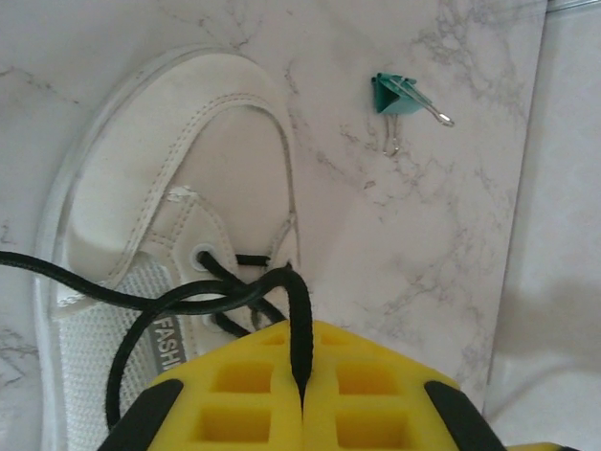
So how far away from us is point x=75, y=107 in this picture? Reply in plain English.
Looks like 13.3 cm.
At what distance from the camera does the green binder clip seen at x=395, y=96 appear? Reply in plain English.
Somewhere near 26.0 cm.
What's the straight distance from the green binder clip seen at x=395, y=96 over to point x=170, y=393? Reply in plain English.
Approximately 24.7 cm.
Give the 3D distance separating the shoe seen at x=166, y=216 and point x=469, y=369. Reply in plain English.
Around 52.7 cm.
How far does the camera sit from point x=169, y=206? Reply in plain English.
11.4 cm.
